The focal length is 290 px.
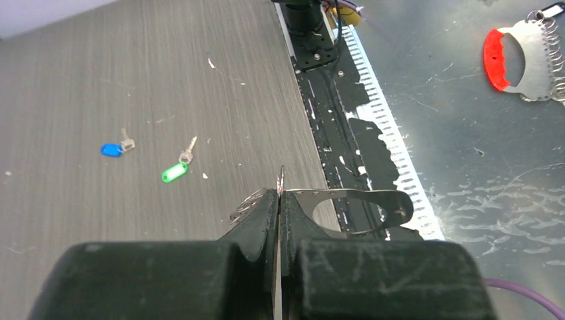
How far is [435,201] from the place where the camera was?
39.8cm

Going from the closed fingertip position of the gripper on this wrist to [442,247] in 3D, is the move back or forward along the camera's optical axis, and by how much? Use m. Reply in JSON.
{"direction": "back", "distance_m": 0.115}

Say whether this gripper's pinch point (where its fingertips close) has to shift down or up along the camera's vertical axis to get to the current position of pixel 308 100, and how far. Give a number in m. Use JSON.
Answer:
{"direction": "up", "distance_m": 0.123}

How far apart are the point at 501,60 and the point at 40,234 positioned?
825mm

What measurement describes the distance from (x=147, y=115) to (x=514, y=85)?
62.2 cm

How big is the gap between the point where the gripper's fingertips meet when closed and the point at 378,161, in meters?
0.319

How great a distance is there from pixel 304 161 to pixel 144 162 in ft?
0.943

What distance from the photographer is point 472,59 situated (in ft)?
1.515

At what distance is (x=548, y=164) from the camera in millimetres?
387

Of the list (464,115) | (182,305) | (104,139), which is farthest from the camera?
(104,139)

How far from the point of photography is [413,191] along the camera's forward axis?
409mm

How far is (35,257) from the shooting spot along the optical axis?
0.487 m

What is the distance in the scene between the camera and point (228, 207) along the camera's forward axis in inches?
17.89

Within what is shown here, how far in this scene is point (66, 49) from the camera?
665 mm

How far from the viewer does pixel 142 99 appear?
56.6cm

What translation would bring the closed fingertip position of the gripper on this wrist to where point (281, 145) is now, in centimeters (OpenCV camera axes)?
(0.1, -4.5, 32.5)

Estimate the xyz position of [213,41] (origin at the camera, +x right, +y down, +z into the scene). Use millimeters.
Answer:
(-140, -245, 585)

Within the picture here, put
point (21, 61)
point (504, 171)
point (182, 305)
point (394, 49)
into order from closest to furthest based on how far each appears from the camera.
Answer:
point (182, 305)
point (504, 171)
point (394, 49)
point (21, 61)

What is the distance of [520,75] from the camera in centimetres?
43.4

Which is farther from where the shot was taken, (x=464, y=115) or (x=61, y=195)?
(x=61, y=195)

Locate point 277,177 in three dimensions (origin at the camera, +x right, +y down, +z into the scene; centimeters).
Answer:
(-0.8, 2.5, 45.6)

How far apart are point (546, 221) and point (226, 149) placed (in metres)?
0.461

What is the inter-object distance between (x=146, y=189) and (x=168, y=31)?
35.6 centimetres

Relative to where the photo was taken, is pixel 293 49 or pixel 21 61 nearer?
pixel 293 49

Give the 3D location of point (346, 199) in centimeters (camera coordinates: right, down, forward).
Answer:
(9.5, 5.6, 42.3)

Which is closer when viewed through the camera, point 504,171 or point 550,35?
point 504,171

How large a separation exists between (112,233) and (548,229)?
2.074 ft
